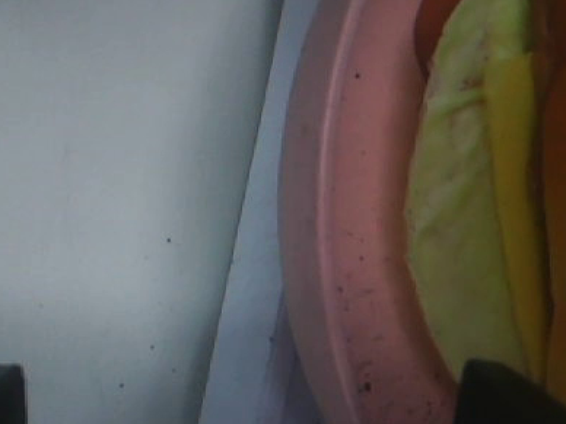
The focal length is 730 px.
Give me the depth of pixel [235, 35]. Give it in inches. Format: JSON

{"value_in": 8.9}

Checking: how far is pixel [247, 48] from my camera right now? Give it in inches. Format: JSON

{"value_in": 9.0}

What depth would a depth sensor at the camera report for pixel [251, 297]? Give it in inches. Format: JSON

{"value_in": 7.6}

